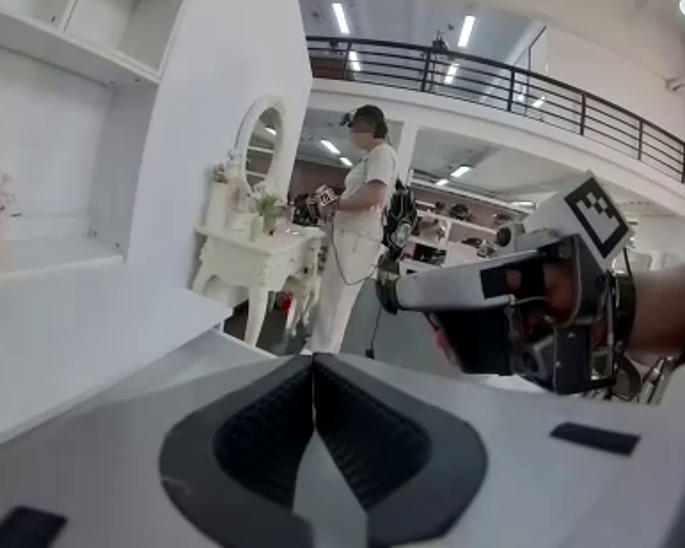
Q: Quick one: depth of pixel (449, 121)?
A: 303.5cm
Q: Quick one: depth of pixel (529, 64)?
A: 329.8cm
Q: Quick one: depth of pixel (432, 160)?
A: 453.6cm
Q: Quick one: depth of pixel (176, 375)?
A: 50.2cm
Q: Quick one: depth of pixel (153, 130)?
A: 53.1cm
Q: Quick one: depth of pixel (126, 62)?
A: 36.5cm
